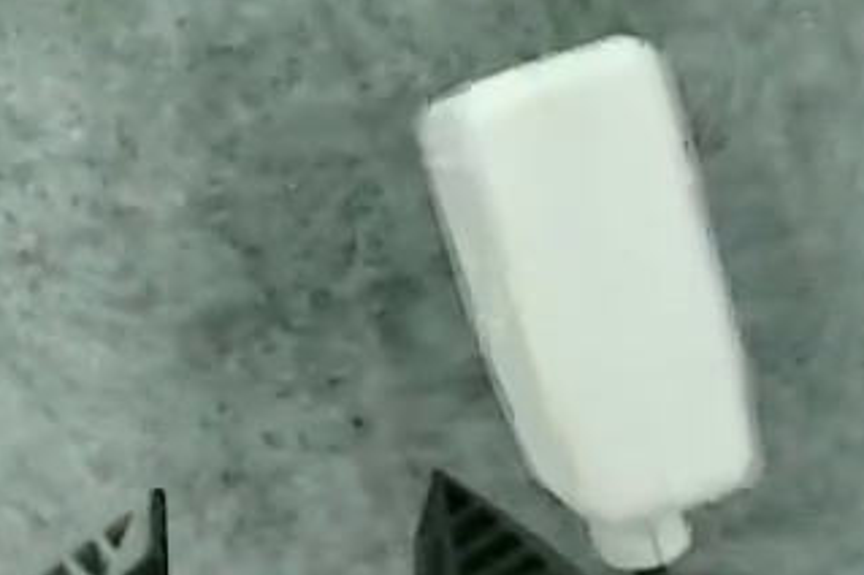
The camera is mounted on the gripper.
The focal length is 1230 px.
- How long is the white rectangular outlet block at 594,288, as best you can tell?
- around 5.4 cm
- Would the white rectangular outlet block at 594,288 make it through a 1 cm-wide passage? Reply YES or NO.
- NO
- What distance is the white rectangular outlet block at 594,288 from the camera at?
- around 11.7 cm
